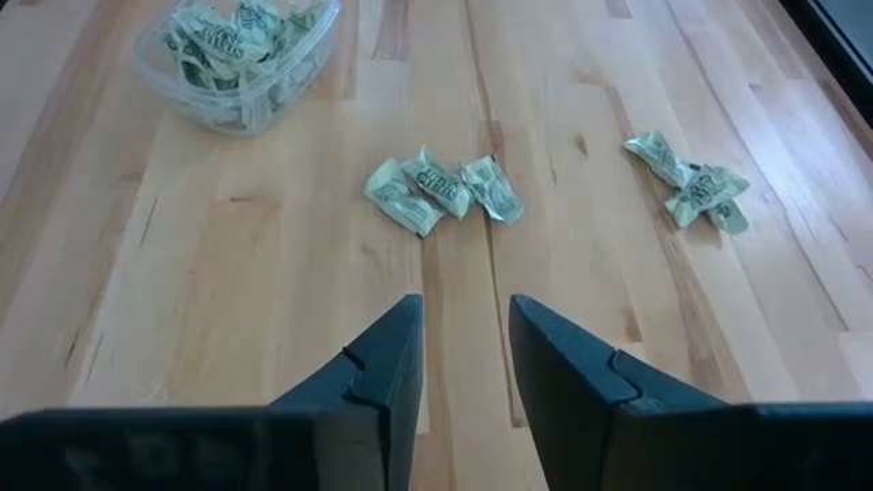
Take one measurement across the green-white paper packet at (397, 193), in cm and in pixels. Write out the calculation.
Physical size ≈ 5.5 cm
Endpoints: (375, 171), (432, 228)
Size in pixels = √((432 − 375)² + (228 − 171)²) = 81 px
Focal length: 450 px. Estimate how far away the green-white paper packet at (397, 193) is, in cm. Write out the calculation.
Depth = focal length × physical size ÷ size in pixels = 450 × 5.5 ÷ 81 = 30.6 cm
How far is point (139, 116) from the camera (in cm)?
30.7
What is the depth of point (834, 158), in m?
0.36
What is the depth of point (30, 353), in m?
0.23
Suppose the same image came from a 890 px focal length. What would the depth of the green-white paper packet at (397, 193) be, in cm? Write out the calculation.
Depth = focal length × physical size ÷ size in pixels = 890 × 5.5 ÷ 81 = 60.4 cm
